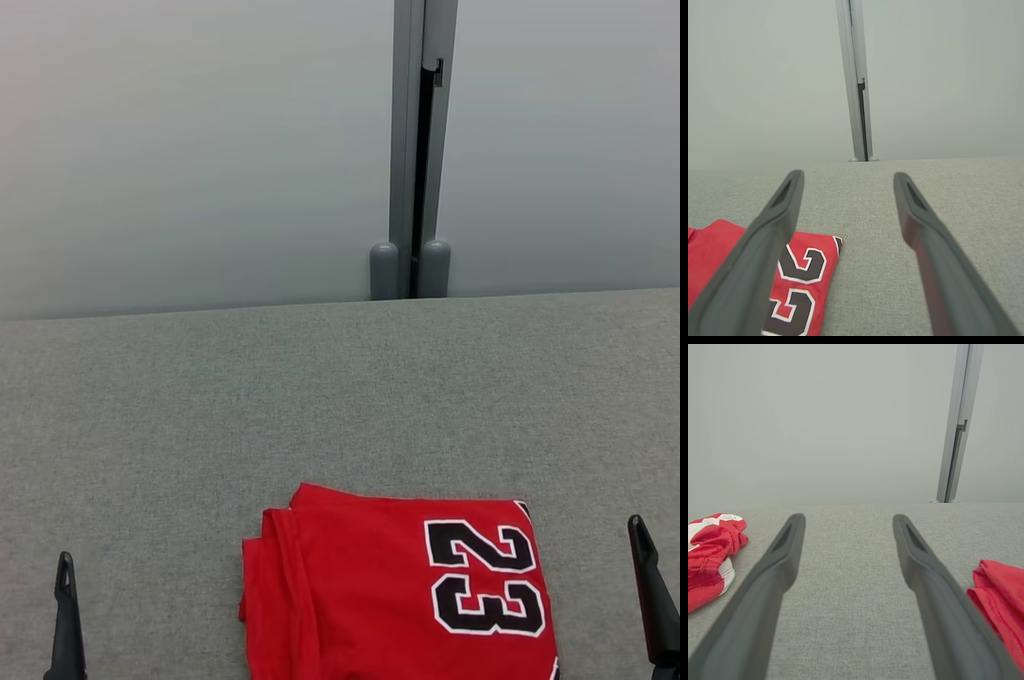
Prompt: How far is the point at (841, 96) from where the picture was taken?
(1) 0.379 meters
(2) 2.469 meters
(3) 0.708 meters
(4) 1.322 meters
Response: 3

Prompt: Identify the one closer to the camera: the point at (1021, 264) or the point at (965, 139).
(1) the point at (1021, 264)
(2) the point at (965, 139)
Response: 1

Prompt: Is the camera closer to the point at (744, 120) than to the point at (802, 245)?
(1) No
(2) Yes
Response: 1

